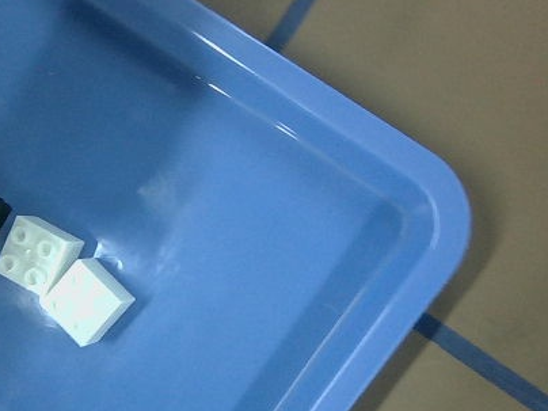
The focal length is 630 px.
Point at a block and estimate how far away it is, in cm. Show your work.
Location: (86, 301)
Edges: (61, 326), (111, 276)
Size in pixels = sqrt((111 - 61)^2 + (326 - 276)^2) = 71 px
Real size ≈ 3.6 cm
Distance = focal length * real size / size in pixels = 630 * 3.6 / 71 = 31.9 cm
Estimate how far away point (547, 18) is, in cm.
27.7
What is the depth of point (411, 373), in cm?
29.9
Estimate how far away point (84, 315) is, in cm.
31.1
